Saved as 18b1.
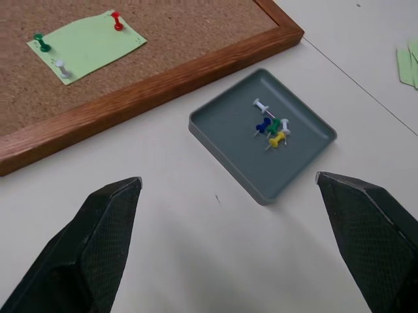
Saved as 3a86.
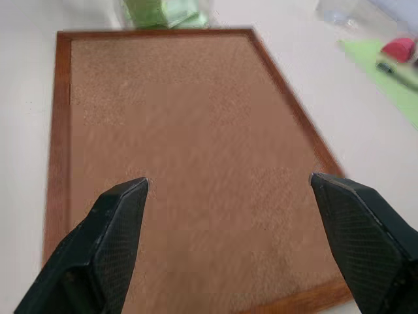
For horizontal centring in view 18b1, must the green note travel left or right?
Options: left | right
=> right
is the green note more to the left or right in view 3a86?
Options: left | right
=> right
